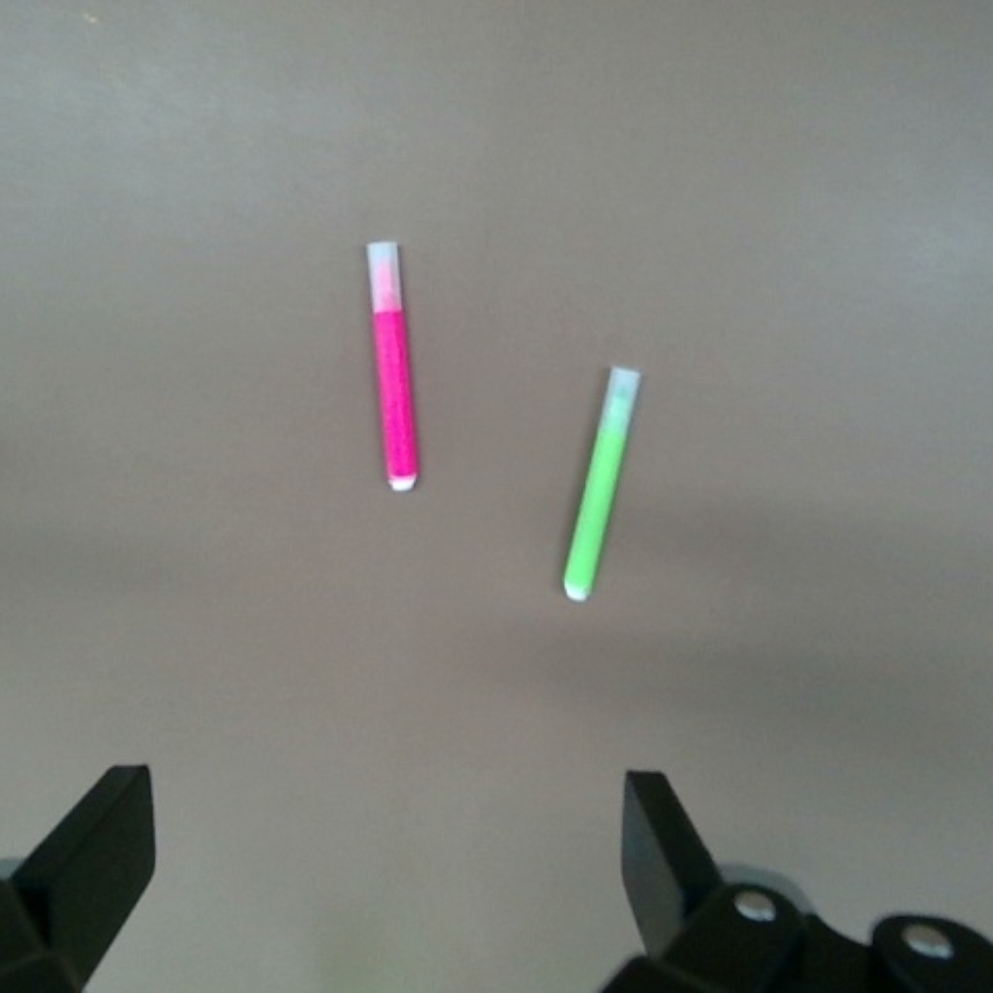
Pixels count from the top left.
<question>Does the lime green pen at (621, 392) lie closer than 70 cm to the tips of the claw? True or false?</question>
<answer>True</answer>
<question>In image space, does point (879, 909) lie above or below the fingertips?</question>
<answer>In the camera image, point (879, 909) is below the fingertips.</answer>
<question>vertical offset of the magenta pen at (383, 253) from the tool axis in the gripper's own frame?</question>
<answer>The up/down move of the end effector in its own frame that lines it up with the magenta pen at (383, 253) is 15.7 cm up.</answer>
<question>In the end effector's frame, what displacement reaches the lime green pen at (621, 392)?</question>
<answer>Go 10.5 cm to the right, 8.6 cm up and 27.5 cm forward.</answer>
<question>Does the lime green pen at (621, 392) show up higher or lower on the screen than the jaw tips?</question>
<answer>In the picture, the lime green pen at (621, 392) appears higher than the jaw tips.</answer>
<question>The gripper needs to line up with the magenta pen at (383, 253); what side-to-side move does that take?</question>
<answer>Maybe 2.1 cm to the left.</answer>
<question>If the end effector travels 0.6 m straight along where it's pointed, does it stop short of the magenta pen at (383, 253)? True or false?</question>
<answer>False</answer>
